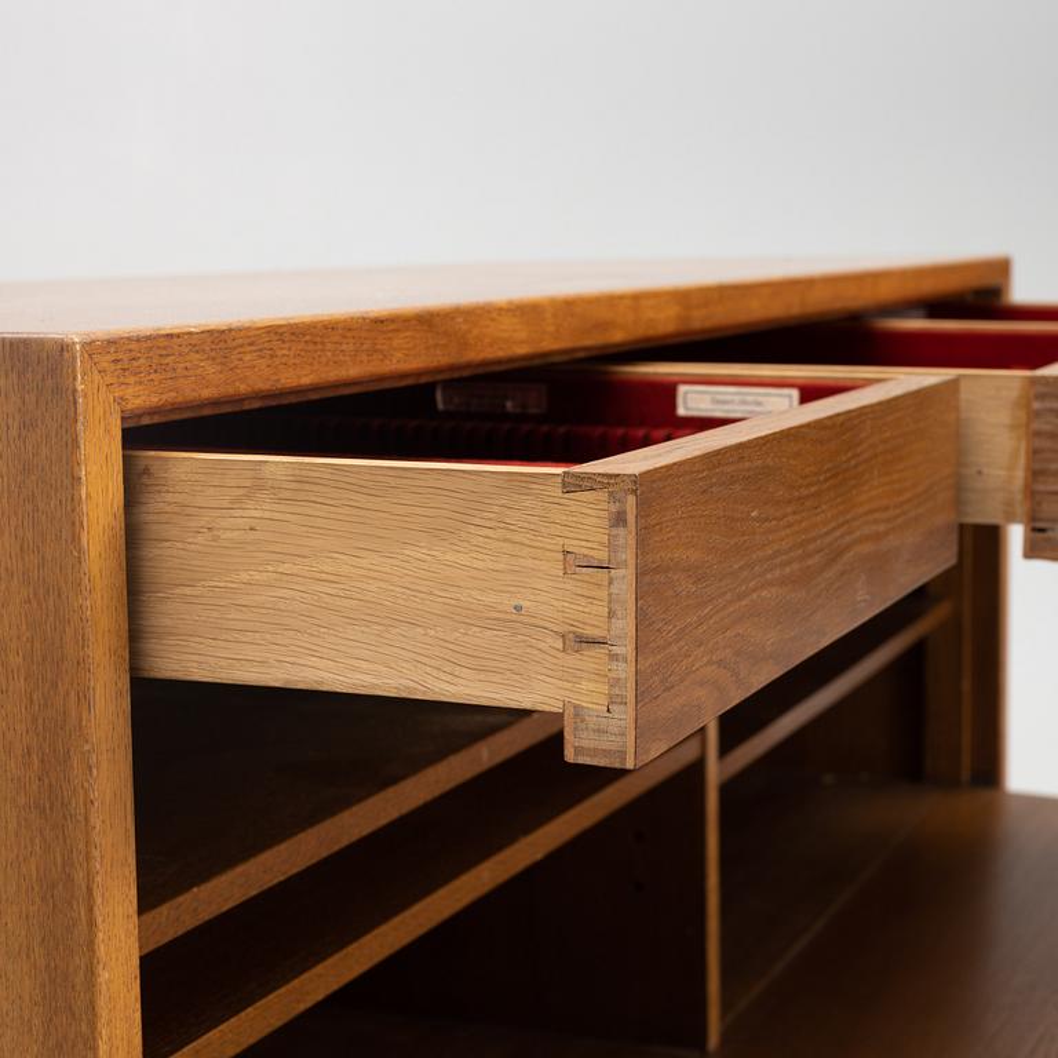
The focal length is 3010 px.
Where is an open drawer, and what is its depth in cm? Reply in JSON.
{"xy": [539, 543], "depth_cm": 148.5}
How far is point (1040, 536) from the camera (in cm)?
200.1
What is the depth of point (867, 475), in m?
1.80
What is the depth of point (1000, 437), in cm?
202.0
